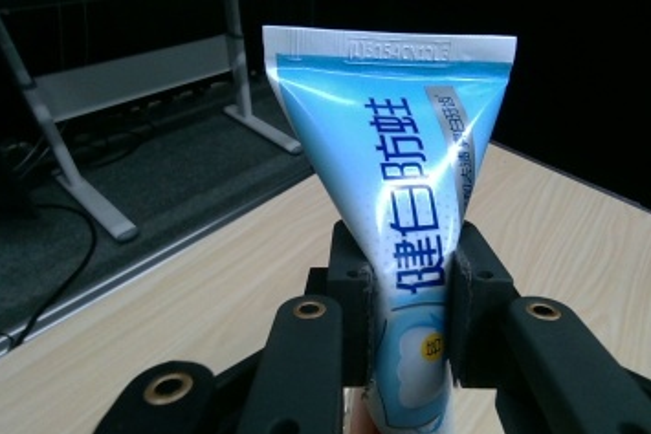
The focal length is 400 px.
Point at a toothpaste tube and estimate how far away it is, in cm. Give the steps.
Location: (389, 96)
Endpoints: (372, 414), (389, 33)
Apparent span = sqrt((389 - 372)^2 + (414 - 33)^2) = 381 px
Real span ≈ 8.8 cm
Depth = focal length * real span / apparent span = 400 * 8.8 / 381 = 9.2 cm
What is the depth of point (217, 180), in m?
1.549
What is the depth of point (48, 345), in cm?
31.7
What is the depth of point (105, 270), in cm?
118.2
